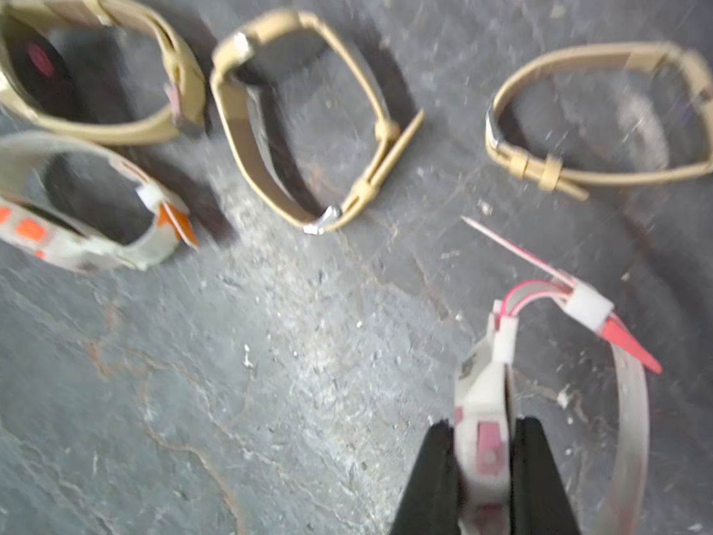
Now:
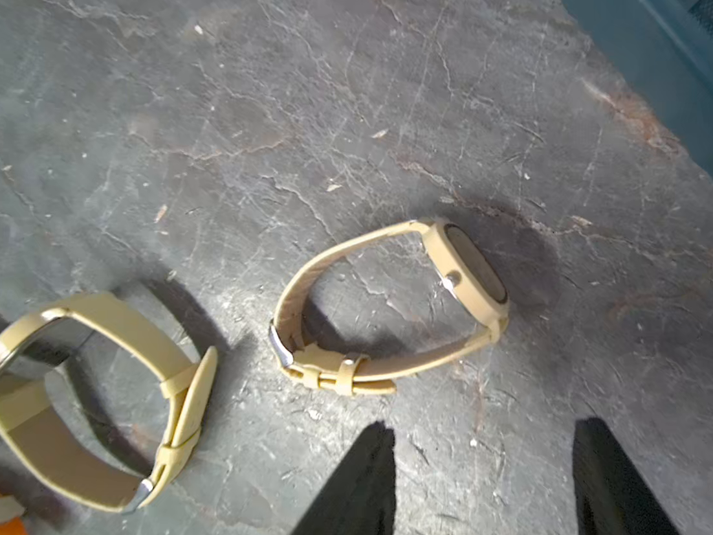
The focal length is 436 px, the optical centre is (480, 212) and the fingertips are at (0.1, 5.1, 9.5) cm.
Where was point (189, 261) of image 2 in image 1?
[403, 35]
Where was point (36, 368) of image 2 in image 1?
[242, 81]
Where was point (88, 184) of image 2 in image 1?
out of view
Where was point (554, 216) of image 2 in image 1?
out of view
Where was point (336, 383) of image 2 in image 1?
[543, 173]
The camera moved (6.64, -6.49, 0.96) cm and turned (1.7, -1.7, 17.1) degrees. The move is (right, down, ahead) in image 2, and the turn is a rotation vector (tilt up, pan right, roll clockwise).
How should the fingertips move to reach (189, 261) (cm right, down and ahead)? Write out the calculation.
Match in image 1: (403, 35)
Lens distortion: small
Without the rotation = (403, 35) rotated by (-1.7, 1.7, -17.1) degrees = (371, 79)
Parallax in x = 371 − 189 = 182 px
Pixels from centre = 371 − 480 = -109 px
Depth = (focal length × move right − pixels from centre × move ahead) ÷ parallax = (436 × 6.64 − (-109) × 0.96) ÷ 182 = (2895.04 − (-104.64)) ÷ 182 = 2999.68 ÷ 182 = 16.5 cm
Right of the camera = (x − centre x) × depth ÷ focal length = (189 − 480) × 16.5 ÷ 436 = -11.0 cm
Down from the camera = (y − centre y) × depth ÷ focal length = (261 − 212) × 16.5 ÷ 436 = 1.9 cm
Offset = (right, down, depth) − fingertips = (-11.0, 1.9, 16.5) − (0.1, 5.1, 9.5) = (-11.1, -3.2, 7.0) cm
Would the fingertips close on that exact spot? no
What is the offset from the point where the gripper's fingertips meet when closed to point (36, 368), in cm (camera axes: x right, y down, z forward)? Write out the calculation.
Match in image 1: (242, 81)
Lens distortion: small, but non-square pixels can throw off triangulation
Depth ≈ 15.4 cm
Right of the camera ≈ -15.8 cm
Down from the camera ≈ 5.2 cm
Offset = (right, down, depth) − fingertips = (-15.8, 5.2, 15.4) − (0.1, 5.1, 9.5) = (-15.9, 0.1, 5.9) cm
Would the fingertips close on that exact spot? no
